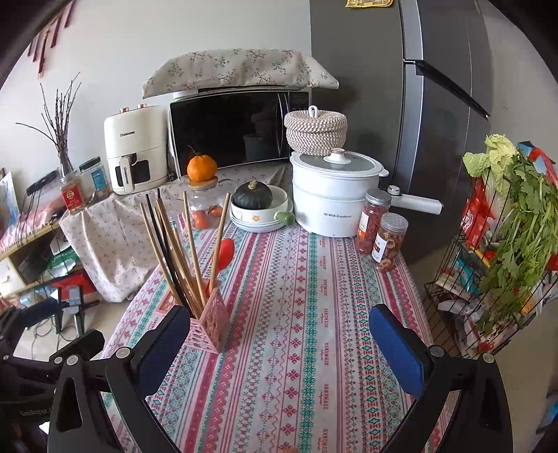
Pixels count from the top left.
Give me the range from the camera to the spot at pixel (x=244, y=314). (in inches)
The depth is 14.3 in.
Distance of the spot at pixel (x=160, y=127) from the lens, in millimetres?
556 mm.
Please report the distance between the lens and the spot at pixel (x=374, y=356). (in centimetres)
About 28.3 cm.
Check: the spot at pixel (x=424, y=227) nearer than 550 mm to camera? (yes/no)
No
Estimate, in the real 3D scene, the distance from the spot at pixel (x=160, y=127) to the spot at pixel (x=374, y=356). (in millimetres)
Best guess: 837 mm.
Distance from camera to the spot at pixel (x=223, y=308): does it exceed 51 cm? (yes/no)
No
